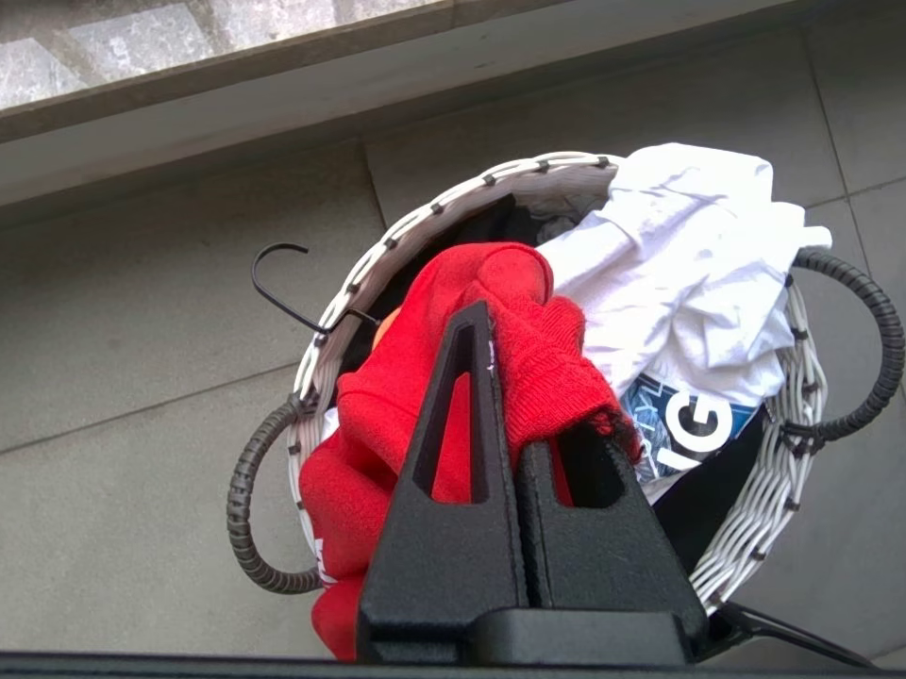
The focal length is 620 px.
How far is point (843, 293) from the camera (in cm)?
78.6
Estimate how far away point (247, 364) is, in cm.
72.4
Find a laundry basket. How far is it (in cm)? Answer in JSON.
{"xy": [567, 173], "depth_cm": 41.4}
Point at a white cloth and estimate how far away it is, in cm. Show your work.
Location: (672, 262)
Endpoints: (610, 185), (782, 382)
Apparent size = sqrt((782 - 610)^2 + (382 - 185)^2) = 262 px
Real size: about 18.3 cm
Depth = focal length * real size / apparent size = 620 * 18.3 / 262 = 43.3 cm
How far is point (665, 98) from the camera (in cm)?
76.5
